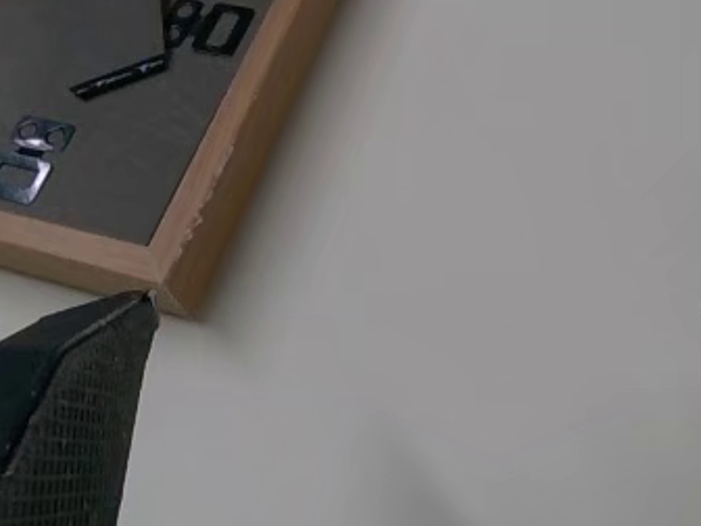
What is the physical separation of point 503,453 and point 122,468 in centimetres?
10.4

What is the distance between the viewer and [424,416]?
0.185 metres

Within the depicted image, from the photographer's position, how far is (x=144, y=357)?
0.101 m

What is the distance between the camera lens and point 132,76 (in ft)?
0.726

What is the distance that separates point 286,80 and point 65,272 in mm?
79

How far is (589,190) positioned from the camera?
0.681 feet

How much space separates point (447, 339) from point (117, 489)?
4.57 inches

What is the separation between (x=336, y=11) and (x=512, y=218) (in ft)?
0.306

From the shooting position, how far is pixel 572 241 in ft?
0.661

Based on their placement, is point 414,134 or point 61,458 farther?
point 414,134

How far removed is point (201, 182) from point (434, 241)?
0.061 m

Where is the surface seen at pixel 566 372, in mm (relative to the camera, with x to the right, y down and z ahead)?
(48, 24, 183)

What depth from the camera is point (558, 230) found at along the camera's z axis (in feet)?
0.669

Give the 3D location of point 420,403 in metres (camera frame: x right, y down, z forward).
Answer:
(0.016, 0.032, 0.187)

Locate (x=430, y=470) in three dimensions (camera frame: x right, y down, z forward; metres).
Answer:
(0.017, 0.045, 0.178)

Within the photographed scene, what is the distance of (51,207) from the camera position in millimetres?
208

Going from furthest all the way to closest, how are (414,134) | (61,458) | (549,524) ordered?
(414,134), (549,524), (61,458)

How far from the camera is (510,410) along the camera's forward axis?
18.2 centimetres

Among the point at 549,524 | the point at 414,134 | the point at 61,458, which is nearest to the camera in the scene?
the point at 61,458

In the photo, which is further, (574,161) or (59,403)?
(574,161)

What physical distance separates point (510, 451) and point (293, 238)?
8.1 centimetres

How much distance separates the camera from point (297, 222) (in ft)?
0.731
